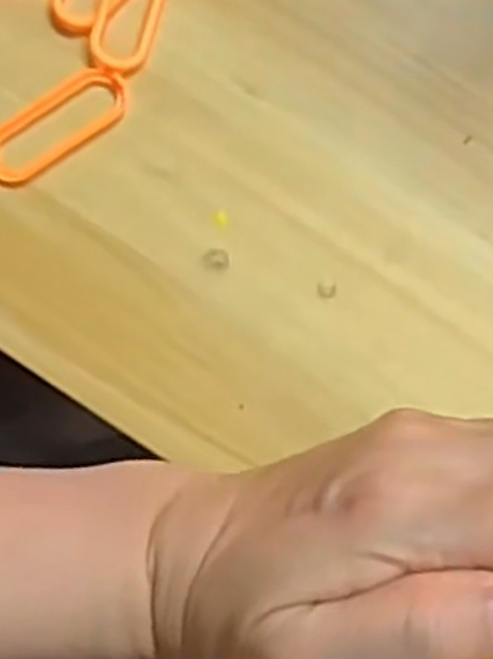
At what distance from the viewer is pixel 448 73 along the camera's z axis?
0.342 m

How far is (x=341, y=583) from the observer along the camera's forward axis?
0.210m

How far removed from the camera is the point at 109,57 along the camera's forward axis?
0.347 m

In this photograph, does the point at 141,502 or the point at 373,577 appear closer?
the point at 373,577

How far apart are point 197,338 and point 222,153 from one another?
66 millimetres

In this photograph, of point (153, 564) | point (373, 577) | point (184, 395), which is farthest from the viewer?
point (184, 395)

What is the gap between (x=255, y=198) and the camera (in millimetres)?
342

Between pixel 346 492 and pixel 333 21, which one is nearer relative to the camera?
pixel 346 492

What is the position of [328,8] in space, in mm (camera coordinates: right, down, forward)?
(30, -114, 347)

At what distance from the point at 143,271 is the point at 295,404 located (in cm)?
6.9

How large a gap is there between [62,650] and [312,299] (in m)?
0.148

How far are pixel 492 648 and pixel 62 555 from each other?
0.349ft

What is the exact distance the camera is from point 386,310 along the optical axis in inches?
13.01

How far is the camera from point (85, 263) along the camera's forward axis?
339 millimetres

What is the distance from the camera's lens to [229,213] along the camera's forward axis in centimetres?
34.1

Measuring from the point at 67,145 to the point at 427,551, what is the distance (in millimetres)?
204

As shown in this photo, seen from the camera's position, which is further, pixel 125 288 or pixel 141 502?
pixel 125 288

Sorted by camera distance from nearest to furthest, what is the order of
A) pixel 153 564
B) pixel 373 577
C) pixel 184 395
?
1. pixel 373 577
2. pixel 153 564
3. pixel 184 395

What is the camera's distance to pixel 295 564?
0.712 feet

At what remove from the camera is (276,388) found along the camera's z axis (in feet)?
1.077

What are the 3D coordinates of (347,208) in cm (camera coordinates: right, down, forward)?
(3.6, -4.2, 33.9)

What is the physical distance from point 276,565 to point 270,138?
17.4 centimetres

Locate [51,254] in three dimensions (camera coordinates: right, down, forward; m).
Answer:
(-0.066, -0.025, 0.340)
